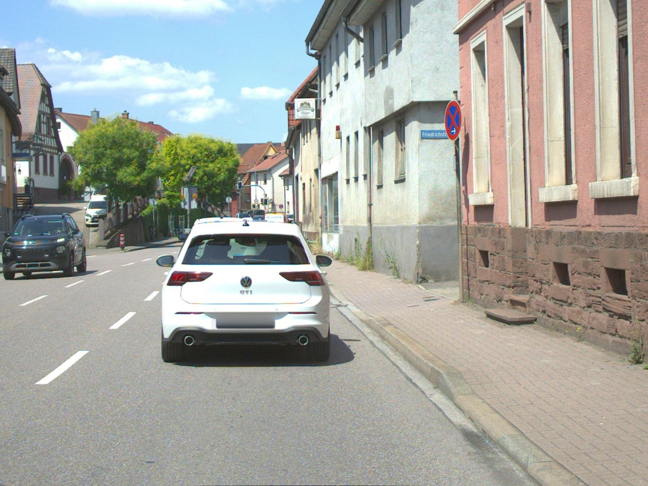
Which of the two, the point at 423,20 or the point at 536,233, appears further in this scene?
the point at 423,20

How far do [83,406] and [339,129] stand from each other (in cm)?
3467

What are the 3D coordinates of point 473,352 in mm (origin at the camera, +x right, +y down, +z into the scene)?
(1474, 1076, 13750)

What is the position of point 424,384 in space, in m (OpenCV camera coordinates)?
(0.91, 1.27, 12.54)

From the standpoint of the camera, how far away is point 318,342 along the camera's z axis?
44.3 feet

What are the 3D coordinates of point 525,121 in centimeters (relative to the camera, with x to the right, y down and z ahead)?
(249, -149, 1723)

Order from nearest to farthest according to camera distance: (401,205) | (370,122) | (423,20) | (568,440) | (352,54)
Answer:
1. (568,440)
2. (423,20)
3. (401,205)
4. (370,122)
5. (352,54)

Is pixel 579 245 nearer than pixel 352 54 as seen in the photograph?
Yes

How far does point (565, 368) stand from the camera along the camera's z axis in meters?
12.2

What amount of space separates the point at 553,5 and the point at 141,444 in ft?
26.7

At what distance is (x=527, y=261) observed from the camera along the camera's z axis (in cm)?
1723

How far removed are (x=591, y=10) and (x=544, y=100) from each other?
7.10 ft

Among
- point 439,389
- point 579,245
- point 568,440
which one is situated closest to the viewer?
point 568,440

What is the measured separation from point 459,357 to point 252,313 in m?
2.05

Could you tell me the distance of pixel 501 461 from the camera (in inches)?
342

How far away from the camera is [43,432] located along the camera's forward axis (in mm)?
9711

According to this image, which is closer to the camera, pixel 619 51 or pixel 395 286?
pixel 619 51

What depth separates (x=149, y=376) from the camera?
13.1 m

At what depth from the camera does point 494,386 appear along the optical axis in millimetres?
11450

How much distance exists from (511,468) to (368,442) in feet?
4.31

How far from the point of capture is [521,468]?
8.44 meters

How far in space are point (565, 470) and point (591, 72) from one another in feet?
21.8

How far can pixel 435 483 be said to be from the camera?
7.97 meters
